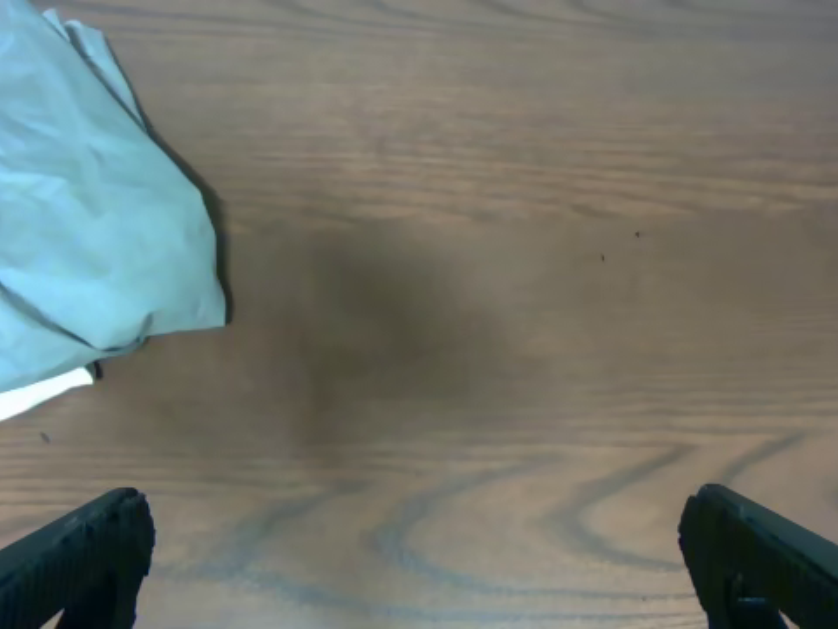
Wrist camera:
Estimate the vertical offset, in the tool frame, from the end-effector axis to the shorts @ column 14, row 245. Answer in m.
0.031 metres down
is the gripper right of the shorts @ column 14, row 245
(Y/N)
Y
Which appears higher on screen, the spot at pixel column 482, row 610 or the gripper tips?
the gripper tips
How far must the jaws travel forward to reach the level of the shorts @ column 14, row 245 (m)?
~0.229 metres
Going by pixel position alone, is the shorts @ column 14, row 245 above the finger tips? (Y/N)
Y
